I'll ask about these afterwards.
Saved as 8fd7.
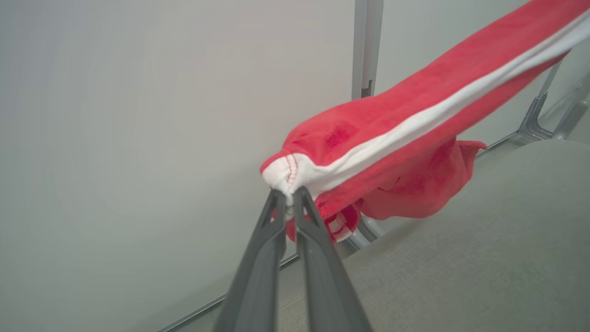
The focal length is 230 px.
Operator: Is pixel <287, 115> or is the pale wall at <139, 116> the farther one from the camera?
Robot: pixel <287, 115>
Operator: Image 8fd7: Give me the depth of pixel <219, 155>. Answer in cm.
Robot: 37.4
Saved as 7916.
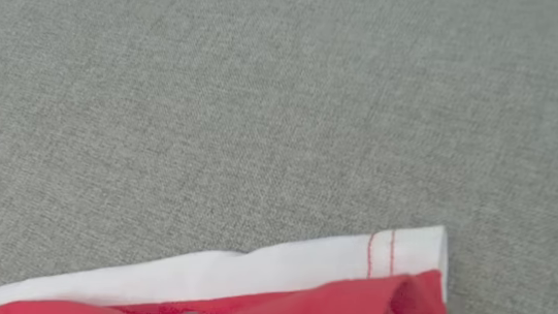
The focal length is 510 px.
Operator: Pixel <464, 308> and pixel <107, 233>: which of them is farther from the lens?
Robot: pixel <107, 233>
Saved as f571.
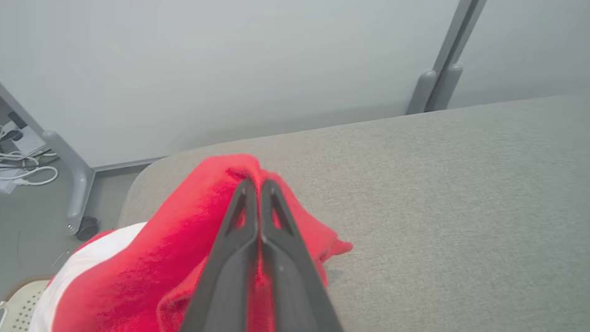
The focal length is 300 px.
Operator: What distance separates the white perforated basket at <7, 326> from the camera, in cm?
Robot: 51.8
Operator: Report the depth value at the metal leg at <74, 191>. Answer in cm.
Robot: 75.3
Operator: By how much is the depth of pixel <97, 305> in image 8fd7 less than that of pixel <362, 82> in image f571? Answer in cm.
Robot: 36.3
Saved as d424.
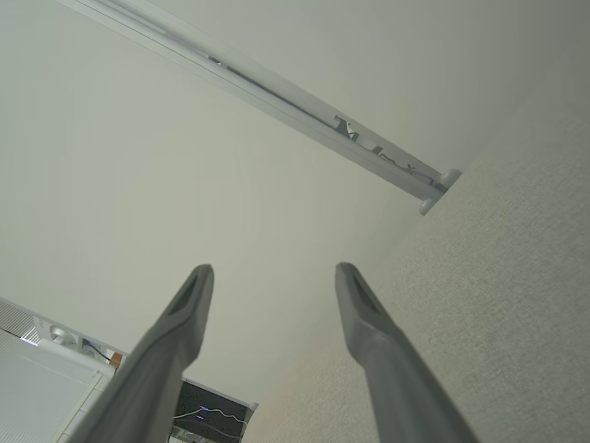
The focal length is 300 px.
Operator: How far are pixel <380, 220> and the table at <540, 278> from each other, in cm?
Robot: 50.9
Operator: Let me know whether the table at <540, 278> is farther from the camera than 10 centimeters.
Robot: yes
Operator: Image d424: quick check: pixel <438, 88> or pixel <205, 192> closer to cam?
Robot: pixel <438, 88>
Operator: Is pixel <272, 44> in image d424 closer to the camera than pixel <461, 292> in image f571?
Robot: no
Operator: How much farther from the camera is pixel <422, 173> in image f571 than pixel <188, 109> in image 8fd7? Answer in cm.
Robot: 11.7
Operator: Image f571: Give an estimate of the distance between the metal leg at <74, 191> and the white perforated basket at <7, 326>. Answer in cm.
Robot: 34.4
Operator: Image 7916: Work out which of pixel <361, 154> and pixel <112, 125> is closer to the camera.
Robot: pixel <361, 154>
